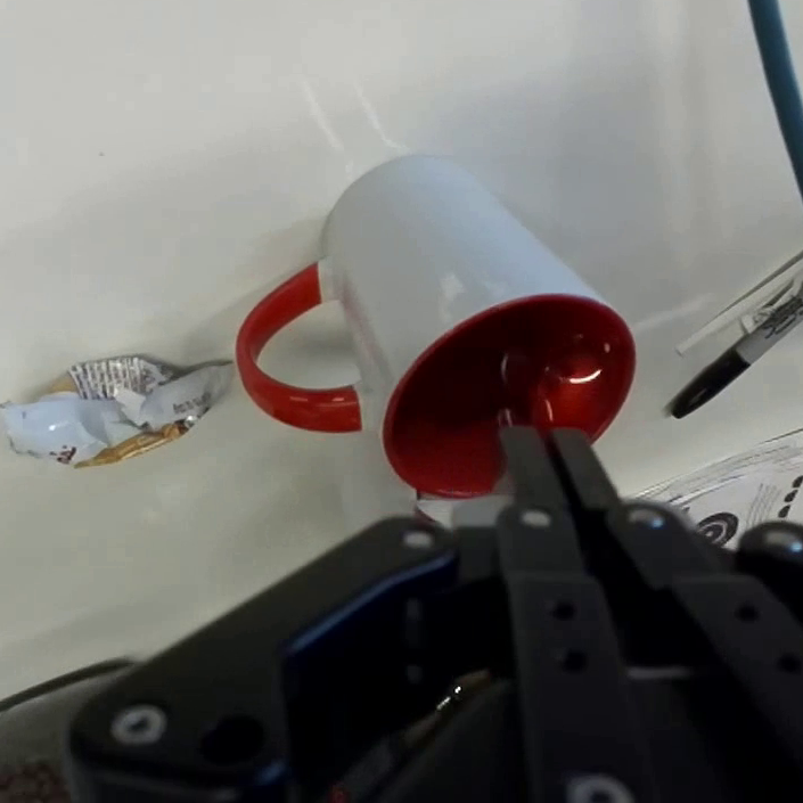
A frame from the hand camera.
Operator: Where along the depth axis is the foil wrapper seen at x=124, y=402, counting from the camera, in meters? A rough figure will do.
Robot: 0.32 m from the camera.
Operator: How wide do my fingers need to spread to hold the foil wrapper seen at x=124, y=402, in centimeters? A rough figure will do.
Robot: I'd estimate 4 cm.
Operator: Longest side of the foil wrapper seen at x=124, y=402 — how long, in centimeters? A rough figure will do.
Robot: Approximately 9 cm.
